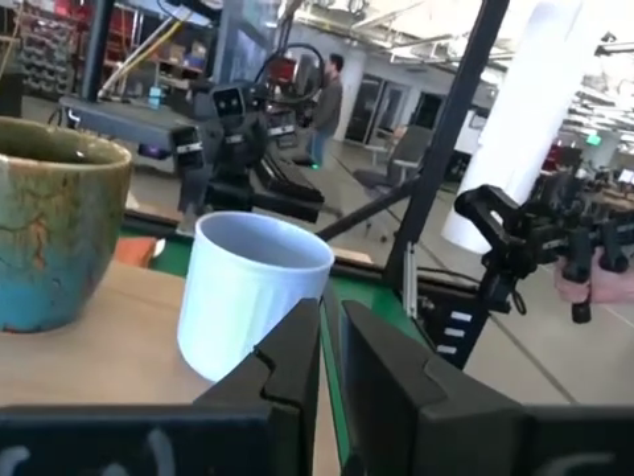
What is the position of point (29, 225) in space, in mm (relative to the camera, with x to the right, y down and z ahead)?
(-161, -7, 228)

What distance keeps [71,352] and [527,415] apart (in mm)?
295

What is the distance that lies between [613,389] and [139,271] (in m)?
2.56

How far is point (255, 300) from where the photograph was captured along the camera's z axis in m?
0.25

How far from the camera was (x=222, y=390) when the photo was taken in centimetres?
6.1

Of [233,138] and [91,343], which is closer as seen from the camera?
[91,343]

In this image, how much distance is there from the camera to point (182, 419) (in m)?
0.03

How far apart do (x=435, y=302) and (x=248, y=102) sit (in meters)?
0.60

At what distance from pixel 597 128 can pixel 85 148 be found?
17.959ft

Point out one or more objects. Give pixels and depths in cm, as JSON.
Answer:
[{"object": "pale mug", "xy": [242, 298], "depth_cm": 25.0}]

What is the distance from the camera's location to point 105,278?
0.36m

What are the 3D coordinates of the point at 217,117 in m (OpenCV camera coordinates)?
(-0.146, -0.175, 0.615)

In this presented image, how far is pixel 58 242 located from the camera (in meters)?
0.24

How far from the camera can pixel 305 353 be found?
73 millimetres

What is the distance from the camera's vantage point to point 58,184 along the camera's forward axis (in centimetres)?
22.7

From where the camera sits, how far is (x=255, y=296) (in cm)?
25.0

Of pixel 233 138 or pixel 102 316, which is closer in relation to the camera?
pixel 102 316

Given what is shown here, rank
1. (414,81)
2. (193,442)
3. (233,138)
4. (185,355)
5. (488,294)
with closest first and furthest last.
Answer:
(193,442) < (185,355) < (233,138) < (488,294) < (414,81)
